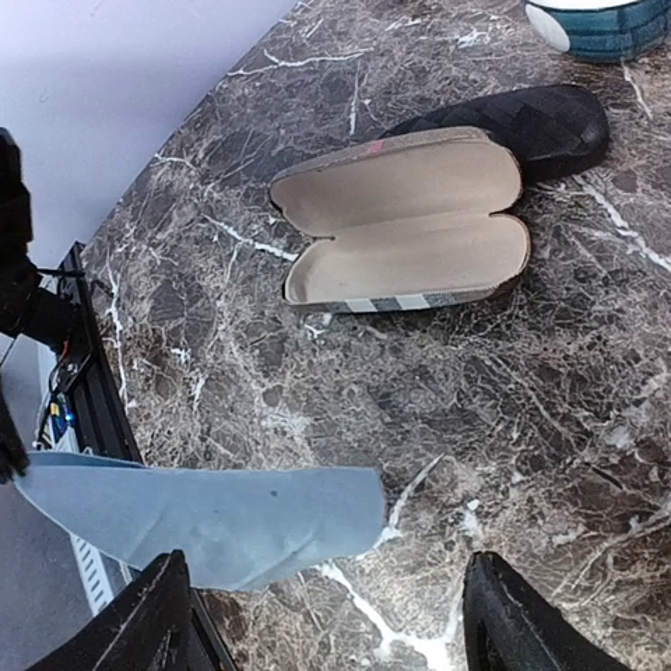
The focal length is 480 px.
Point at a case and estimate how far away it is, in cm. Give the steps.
Location: (401, 210)
Edges: (390, 138), (412, 309)
Apparent size = √((412 − 390)² + (309 − 138)²) = 172 px
True size ≈ 9.2 cm
Depth = focal length × true size / apparent size = 480 × 9.2 / 172 = 25.7 cm
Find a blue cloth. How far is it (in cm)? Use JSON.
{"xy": [249, 527], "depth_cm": 15.2}
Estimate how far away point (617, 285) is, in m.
0.212
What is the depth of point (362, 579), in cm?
22.7
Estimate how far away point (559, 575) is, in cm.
17.6
